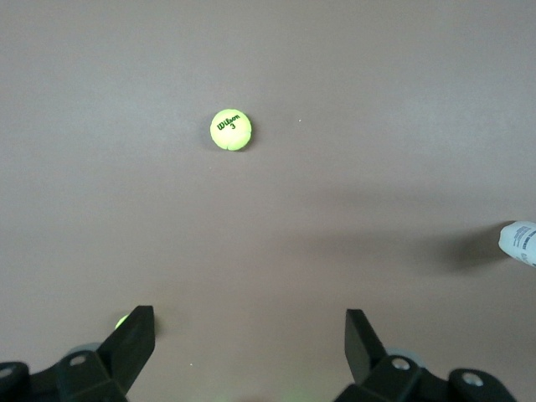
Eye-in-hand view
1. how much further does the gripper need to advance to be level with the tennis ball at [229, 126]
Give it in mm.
Only counting the approach direction, the tennis ball at [229, 126] is forward of the fingertip plane by 374 millimeters.
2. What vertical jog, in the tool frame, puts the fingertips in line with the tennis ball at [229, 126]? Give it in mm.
The up/down offset of the tennis ball at [229, 126] from the tool axis, in the gripper's frame, is 157 millimeters up.
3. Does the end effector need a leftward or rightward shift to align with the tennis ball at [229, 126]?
The lateral correction needed for the tennis ball at [229, 126] is to the left.
